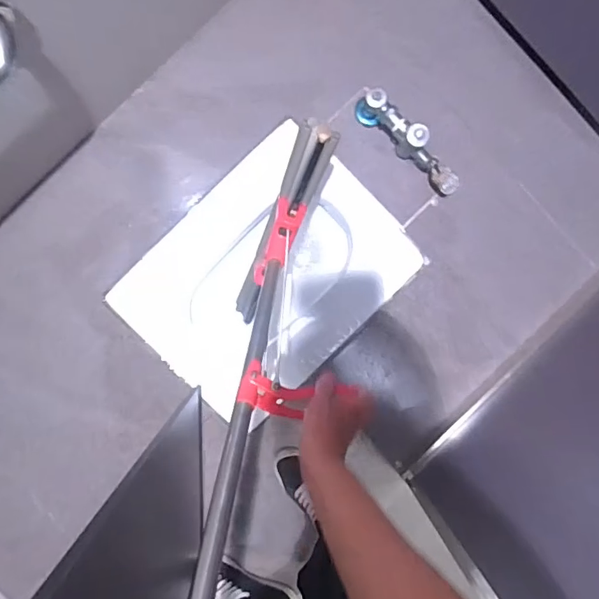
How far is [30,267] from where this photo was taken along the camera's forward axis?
1.00 meters

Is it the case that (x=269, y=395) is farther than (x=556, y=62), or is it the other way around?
(x=556, y=62)

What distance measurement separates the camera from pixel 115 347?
1008 mm

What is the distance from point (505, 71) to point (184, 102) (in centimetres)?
67.2

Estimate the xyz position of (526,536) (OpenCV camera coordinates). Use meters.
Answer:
(0.293, 0.305, 0.631)

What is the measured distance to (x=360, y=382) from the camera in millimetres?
1055

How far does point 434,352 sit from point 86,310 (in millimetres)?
733

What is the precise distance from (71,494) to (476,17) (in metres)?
1.30

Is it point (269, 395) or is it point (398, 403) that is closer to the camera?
point (269, 395)

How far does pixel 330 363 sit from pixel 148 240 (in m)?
0.46

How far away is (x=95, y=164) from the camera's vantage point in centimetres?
98.4

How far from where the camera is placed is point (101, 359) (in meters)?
1.01

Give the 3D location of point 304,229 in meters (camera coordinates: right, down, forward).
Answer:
(0.013, -0.167, 1.170)

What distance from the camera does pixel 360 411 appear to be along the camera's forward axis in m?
0.57

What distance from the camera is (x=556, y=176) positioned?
1049 mm

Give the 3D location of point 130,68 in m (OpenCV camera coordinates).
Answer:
(-0.334, -0.457, 0.969)

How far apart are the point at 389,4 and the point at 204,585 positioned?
1.11 metres

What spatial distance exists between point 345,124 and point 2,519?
107.0 cm

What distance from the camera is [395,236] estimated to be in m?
1.03

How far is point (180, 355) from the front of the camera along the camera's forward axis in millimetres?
1073
